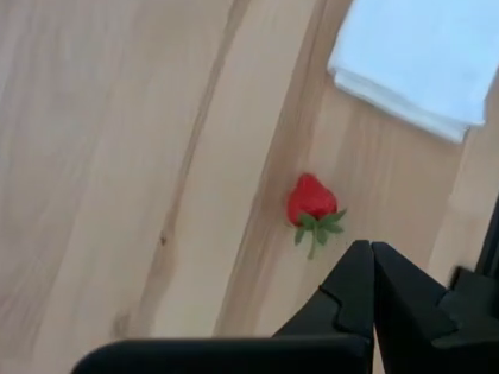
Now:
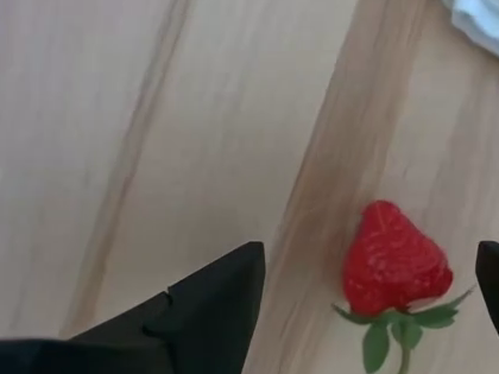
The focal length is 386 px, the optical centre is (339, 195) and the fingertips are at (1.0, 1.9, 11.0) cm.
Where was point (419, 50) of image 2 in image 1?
[323, 100]
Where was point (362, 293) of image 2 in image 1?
[296, 213]
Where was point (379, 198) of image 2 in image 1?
[307, 172]
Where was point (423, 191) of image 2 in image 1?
[331, 168]
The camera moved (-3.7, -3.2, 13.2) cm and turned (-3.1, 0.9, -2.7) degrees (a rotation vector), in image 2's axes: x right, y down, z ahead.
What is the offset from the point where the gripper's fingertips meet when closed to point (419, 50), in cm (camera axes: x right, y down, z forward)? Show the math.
Same point in image 1: (323, 100)
Lens distortion: small
With the camera's turn undone = (323, 100) rotated by (3.1, -0.9, 2.7) degrees = (322, 77)
Shift in x = 322 - 419 = -97 px
Pixels from centre = 322 - 339 = -17 px
Depth = (focal length · move right - pixels from centre · move ahead) / shift = (386 · (-3.7) - (-17) · 13.2) / (-97) = (-1428.2 - (-224.4)) / (-97) = -1203.8 / (-97) = 12.4 cm
Right of the camera = (x - centre x) · depth / focal length = (419 - 339) · 12.4 / 386 = 2.6 cm
Down from the camera = (y - centre y) · depth / focal length = (50 - 195) · 12.4 / 386 = -4.7 cm
From the fingertips = (right, down, depth) - fingertips = (2.6, -4.7, 12.4) - (1.0, 1.9, 11.0) = (1.6, -6.6, 1.4) cm
Between the fingers? no
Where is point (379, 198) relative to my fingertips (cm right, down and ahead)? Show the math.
Same point in image 1: (307, 172)
Lens distortion: small
With the camera's turn undone = (307, 172) rotated by (3.1, -0.9, 2.7) degrees = (302, 149)
Shift in x = 302 - 379 = -77 px
Pixels from centre = 302 - 339 = -37 px
Depth = (focal length · move right - pixels from centre · move ahead) / shift = (386 · (-3.7) - (-37) · 13.2) / (-77) = (-1428.2 - (-488.4)) / (-77) = -939.8 / (-77) = 12.2 cm
Right of the camera = (x - centre x) · depth / focal length = (379 - 339) · 12.2 / 386 = 1.3 cm
Down from the camera = (y - centre y) · depth / focal length = (198 - 195) · 12.2 / 386 = 0.1 cm
From the fingertips = (right, down, depth) - fingertips = (1.3, 0.1, 12.2) - (1.0, 1.9, 11.0) = (0.3, -1.8, 1.2) cm
Between the fingers? no
